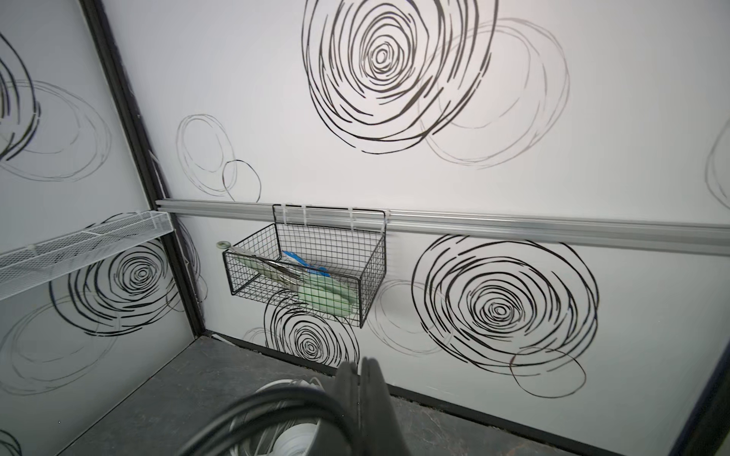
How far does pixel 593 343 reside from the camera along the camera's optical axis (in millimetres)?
452

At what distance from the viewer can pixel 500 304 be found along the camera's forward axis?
1.624ft

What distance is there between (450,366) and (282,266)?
17.13 inches

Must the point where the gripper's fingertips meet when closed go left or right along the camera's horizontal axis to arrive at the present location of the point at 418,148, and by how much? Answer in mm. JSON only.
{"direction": "right", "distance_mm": 111}

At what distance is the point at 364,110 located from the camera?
0.46 metres

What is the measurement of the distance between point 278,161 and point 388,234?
28.8 cm

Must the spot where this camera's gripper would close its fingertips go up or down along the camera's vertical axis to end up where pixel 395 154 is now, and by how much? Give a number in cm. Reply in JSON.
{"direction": "up", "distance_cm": 17.4}

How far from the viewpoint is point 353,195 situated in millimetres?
526

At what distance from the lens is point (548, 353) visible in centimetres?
48.8

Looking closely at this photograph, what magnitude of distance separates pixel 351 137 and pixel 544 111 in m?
0.31

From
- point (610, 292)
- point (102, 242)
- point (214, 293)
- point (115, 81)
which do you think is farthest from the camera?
point (214, 293)

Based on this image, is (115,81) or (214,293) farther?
(214,293)

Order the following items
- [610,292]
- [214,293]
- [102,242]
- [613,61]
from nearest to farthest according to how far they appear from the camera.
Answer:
[613,61]
[610,292]
[102,242]
[214,293]

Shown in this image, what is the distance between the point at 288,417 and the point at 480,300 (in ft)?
1.71

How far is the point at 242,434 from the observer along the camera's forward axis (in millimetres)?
62

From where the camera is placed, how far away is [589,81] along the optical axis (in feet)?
1.12

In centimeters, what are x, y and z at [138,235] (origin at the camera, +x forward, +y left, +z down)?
(63.6, 54.4, 2.2)

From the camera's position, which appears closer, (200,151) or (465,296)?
(465,296)

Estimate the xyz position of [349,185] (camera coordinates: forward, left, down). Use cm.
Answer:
(52.2, 1.5, -7.9)

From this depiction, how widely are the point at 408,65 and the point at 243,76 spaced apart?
13.53 inches

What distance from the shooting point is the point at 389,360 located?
25.24 inches

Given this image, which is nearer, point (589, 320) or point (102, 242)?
point (589, 320)

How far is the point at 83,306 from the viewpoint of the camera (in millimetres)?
615

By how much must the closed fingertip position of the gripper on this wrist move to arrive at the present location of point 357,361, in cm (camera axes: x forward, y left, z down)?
(59.0, -0.4, 28.9)

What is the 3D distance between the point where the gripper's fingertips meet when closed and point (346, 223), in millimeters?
425

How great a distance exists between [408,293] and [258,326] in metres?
0.50

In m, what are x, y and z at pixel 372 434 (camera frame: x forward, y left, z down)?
(0.061, -0.004, 0.047)
